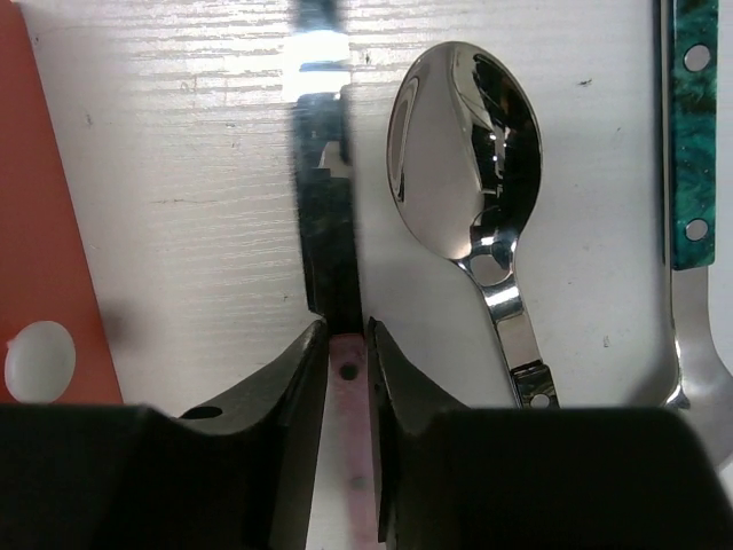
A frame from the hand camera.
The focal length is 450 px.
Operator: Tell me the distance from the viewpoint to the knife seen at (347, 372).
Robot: roughly 6.1 in
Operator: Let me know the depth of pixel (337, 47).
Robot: roughly 4.8 in
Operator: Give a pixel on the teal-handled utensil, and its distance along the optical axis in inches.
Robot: (691, 138), 4.8 in
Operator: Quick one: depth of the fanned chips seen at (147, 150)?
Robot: not visible
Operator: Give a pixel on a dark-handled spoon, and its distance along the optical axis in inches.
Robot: (464, 149), 4.3 in
